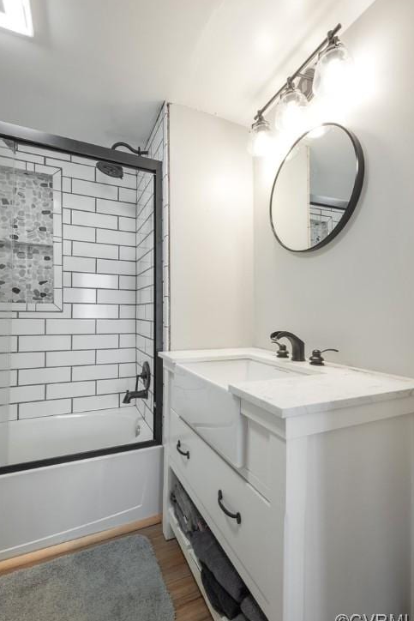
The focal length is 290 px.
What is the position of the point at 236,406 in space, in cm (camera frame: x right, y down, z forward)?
(8, 25, 74)

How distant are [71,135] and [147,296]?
122 centimetres

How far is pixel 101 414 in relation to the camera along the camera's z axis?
7.19ft

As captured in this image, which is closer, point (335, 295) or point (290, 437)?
point (290, 437)

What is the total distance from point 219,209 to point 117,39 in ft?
2.83

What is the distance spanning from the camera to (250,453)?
2.37 ft

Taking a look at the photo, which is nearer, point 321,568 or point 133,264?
point 321,568

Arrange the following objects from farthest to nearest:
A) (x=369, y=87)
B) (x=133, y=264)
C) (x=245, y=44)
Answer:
(x=133, y=264) → (x=245, y=44) → (x=369, y=87)

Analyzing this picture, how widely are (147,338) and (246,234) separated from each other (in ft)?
3.07

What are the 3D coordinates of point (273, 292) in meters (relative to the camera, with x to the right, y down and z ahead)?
(0.37, -0.10, 1.58)

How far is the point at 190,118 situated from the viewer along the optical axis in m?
1.64

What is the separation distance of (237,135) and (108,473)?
6.70 ft

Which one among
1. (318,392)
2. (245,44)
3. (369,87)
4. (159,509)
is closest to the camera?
(318,392)

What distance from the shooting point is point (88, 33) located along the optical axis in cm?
121

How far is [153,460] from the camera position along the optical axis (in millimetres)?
1541

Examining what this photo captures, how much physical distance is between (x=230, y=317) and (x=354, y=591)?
1.22 meters

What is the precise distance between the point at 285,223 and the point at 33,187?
71.7 inches

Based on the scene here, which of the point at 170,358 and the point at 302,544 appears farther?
the point at 170,358

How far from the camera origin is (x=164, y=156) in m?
1.63

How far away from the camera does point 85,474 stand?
142 centimetres

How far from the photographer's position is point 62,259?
2.17 meters

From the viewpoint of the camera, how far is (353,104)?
1.10 meters

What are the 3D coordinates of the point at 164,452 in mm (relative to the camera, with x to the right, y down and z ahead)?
(-226, 750, 1519)
